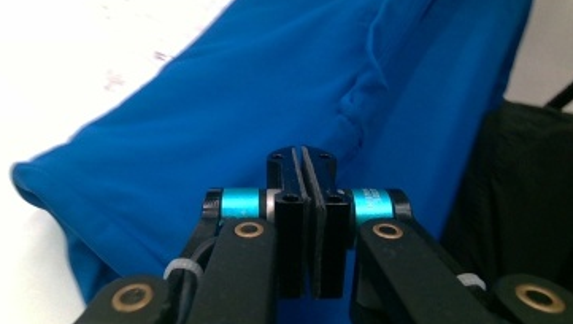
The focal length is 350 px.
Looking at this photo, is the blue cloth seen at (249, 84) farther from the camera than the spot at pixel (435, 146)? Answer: Yes
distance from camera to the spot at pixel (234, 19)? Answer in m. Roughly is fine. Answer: 0.21 m
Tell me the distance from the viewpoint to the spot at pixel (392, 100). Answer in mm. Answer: 170 mm
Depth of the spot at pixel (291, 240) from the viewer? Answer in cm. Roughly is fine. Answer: 8 cm
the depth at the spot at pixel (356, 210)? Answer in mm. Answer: 85 mm
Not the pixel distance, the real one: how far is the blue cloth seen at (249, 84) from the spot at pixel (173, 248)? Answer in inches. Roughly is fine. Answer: 4 in
